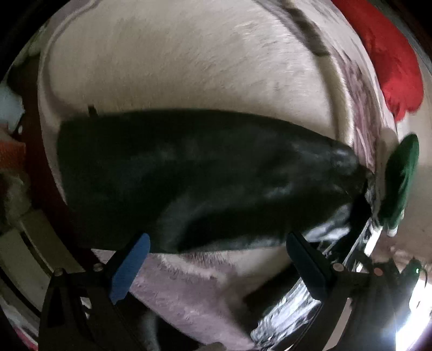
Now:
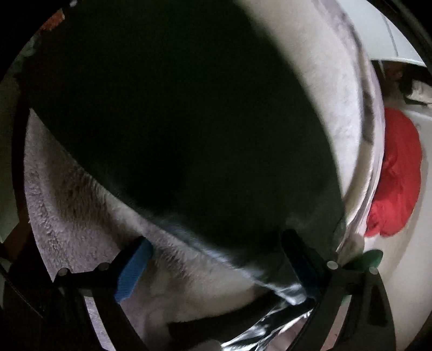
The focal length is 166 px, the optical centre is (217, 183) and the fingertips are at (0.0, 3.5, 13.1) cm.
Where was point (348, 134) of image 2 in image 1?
[291, 73]
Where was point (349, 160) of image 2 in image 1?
[313, 91]
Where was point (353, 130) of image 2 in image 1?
[297, 63]
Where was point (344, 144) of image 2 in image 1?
[292, 89]
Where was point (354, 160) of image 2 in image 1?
[319, 84]
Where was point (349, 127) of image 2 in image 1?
[288, 67]
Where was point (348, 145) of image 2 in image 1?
[298, 84]
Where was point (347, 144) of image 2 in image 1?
[296, 85]
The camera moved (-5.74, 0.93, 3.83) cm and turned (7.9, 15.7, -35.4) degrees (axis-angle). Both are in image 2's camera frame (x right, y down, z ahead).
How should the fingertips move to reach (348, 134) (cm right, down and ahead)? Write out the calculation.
Same point in image 1: (291, 73)
Lens distortion: too large to triangulate
Depth by eye ≈ 14.0 cm
Right of the camera ≈ 15.0 cm
Down from the camera ≈ -5.7 cm
Offset = (right, down, depth) - fingertips = (15.0, -5.7, 14.0) - (0.0, 3.5, 13.1) = (15.0, -9.2, 0.9) cm
Would closing now pinch that exact spot? no
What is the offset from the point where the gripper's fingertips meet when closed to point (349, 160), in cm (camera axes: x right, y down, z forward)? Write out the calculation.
Same point in image 1: (313, 91)
Lens distortion: too large to triangulate
Depth by eye ≈ 15.6 cm
Right of the camera ≈ 16.4 cm
Down from the camera ≈ -2.8 cm
Offset = (right, down, depth) - fingertips = (16.4, -2.8, 15.6) - (0.0, 3.5, 13.1) = (16.4, -6.3, 2.5) cm
Would closing now pinch that exact spot? no
